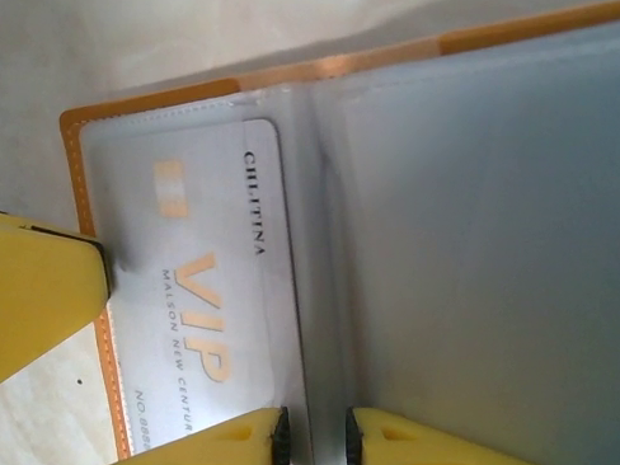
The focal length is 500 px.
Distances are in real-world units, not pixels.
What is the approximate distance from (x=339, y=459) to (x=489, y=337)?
0.039 meters

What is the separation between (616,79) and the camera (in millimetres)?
56

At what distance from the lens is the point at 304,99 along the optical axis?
0.261 ft

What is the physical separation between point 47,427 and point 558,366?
0.186 meters

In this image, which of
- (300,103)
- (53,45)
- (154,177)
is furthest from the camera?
(53,45)

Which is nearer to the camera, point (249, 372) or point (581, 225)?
point (581, 225)

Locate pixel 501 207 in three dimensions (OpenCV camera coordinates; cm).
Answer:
(2.5, -0.3, 6.6)

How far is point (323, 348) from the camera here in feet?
0.283

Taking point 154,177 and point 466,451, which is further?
point 154,177

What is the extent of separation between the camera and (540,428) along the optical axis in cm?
6.9

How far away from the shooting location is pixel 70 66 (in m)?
0.123

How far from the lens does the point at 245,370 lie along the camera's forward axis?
96mm

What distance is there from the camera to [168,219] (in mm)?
101

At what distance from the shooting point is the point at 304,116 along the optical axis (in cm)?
7.9

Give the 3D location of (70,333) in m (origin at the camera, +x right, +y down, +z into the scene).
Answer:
(-0.048, 0.020, 0.100)

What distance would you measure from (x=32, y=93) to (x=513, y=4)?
0.123 m

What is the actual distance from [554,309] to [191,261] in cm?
6.5
